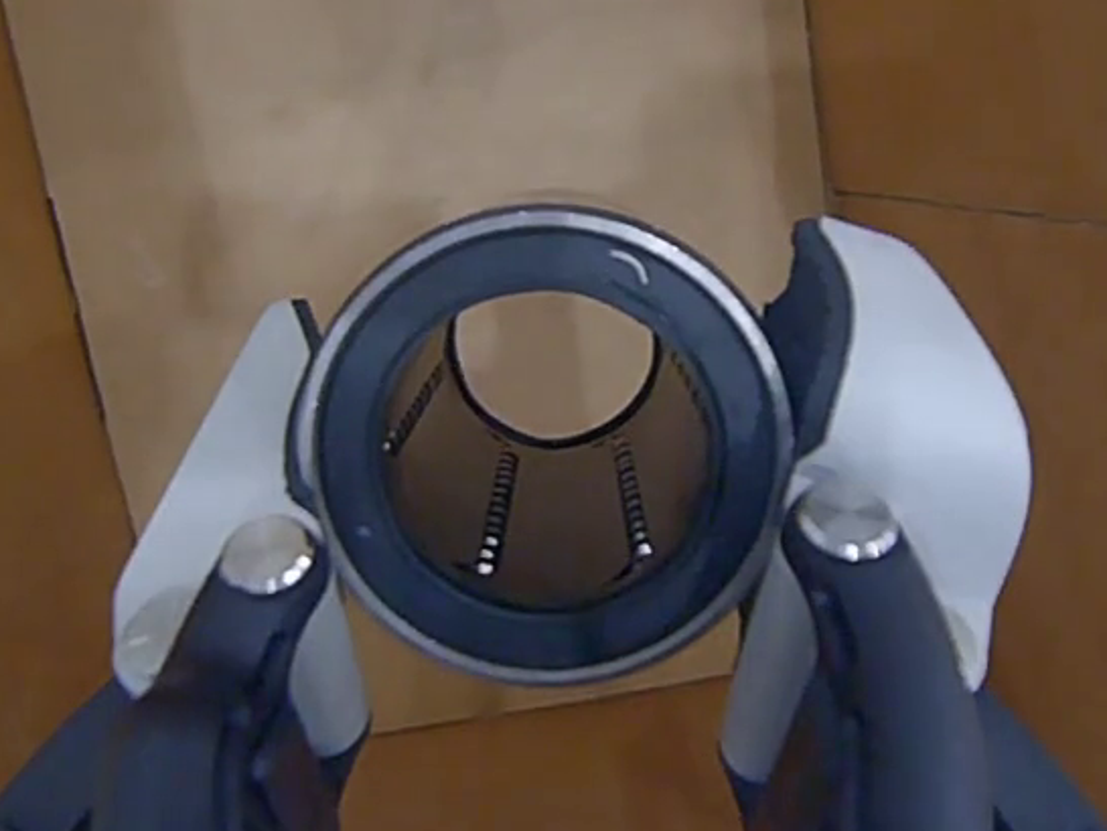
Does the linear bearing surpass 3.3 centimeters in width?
yep
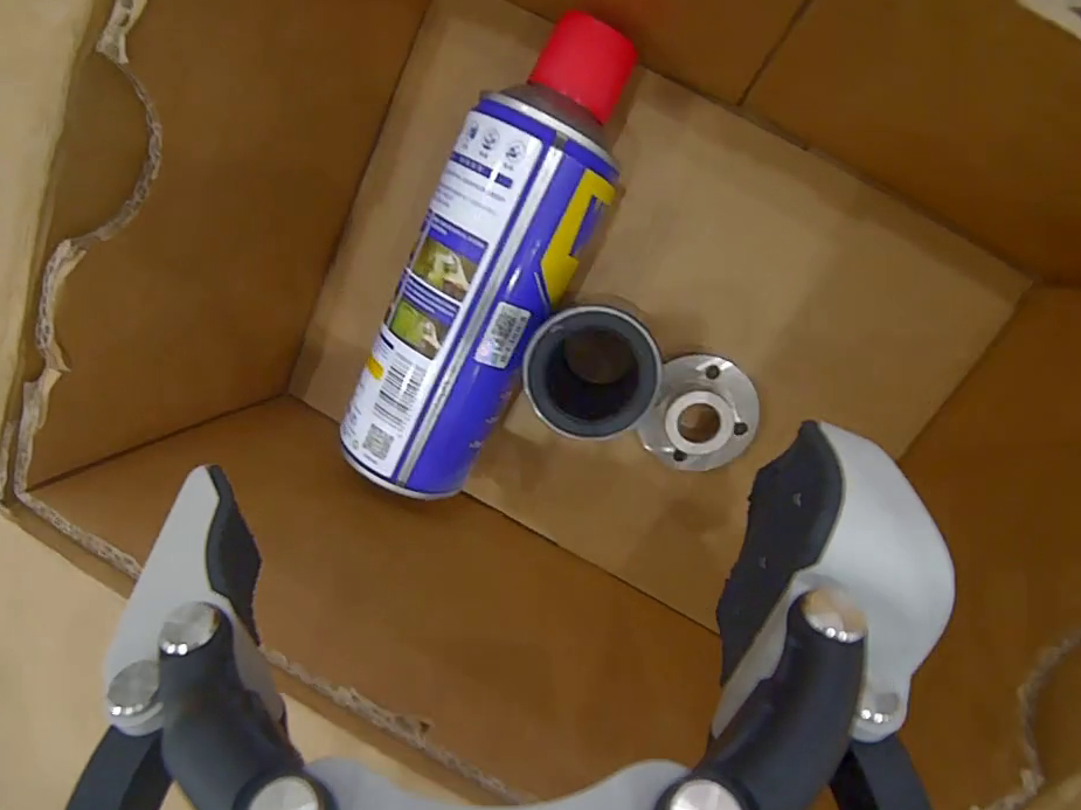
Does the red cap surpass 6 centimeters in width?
nope
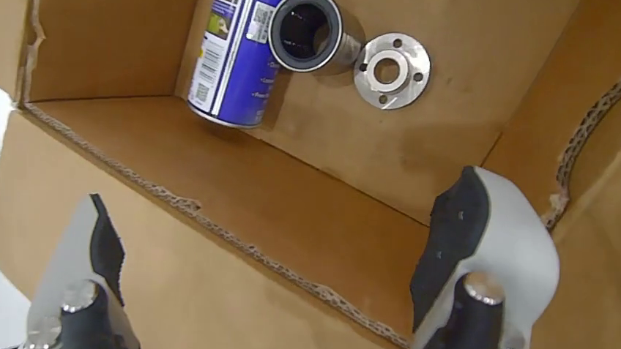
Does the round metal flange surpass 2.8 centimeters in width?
yep
